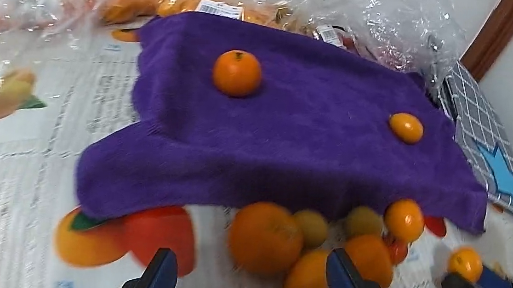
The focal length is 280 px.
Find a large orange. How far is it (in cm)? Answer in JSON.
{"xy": [263, 238], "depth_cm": 13.9}
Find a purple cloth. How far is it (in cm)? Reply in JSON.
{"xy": [312, 140], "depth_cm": 23.6}
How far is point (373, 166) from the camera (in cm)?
24.4
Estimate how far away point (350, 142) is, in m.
0.25
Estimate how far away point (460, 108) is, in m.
0.35
